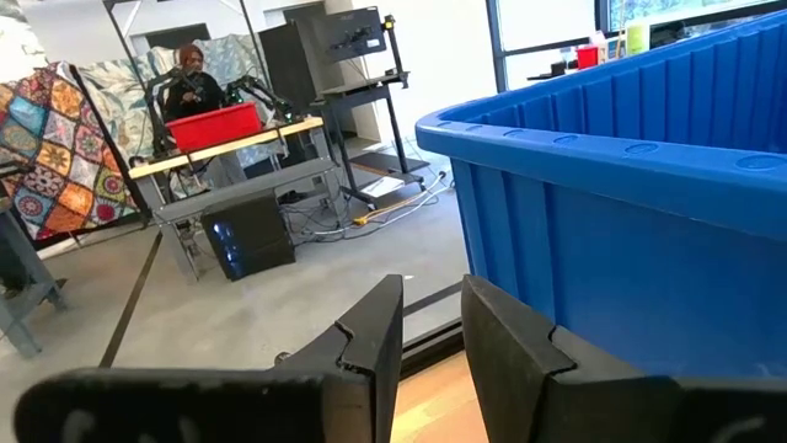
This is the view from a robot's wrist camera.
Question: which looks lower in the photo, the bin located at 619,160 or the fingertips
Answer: the fingertips

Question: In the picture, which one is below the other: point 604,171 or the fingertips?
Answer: the fingertips

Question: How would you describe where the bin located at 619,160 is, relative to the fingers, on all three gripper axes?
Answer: right by 5.5 cm, up by 3.4 cm and forward by 2.0 cm

